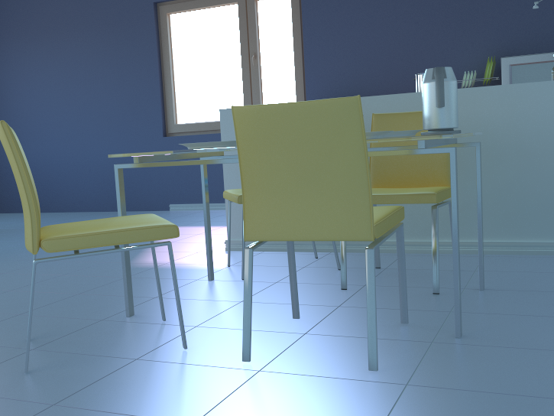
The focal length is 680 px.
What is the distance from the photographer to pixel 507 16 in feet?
17.1

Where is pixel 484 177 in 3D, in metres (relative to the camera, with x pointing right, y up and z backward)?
(0.99, 0.15, -3.28)

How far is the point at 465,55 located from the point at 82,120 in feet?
12.3

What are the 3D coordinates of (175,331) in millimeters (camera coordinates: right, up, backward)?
(-334, -406, -2213)

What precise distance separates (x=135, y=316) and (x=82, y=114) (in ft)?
15.8

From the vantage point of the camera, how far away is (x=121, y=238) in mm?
1911

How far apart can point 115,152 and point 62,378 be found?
5119 mm

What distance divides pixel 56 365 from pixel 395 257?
1.90 metres

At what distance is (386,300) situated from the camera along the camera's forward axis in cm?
249

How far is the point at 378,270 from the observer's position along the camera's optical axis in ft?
10.0

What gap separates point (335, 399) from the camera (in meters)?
1.57

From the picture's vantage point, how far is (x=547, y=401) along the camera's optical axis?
4.92 feet

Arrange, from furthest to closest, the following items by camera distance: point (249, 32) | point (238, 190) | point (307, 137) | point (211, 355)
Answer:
point (249, 32) > point (238, 190) > point (211, 355) > point (307, 137)

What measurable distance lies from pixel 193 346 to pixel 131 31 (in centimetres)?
506

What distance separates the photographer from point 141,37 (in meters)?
6.45

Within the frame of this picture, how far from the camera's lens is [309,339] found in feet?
6.74

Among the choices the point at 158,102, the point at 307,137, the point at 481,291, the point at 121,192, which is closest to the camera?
the point at 307,137

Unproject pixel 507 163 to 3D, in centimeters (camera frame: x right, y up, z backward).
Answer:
(109, 21, -324)

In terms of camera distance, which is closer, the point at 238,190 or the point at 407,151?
the point at 407,151

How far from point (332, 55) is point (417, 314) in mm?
3855

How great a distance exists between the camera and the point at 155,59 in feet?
21.1

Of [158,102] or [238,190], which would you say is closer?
[238,190]

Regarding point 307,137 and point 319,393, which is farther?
point 307,137
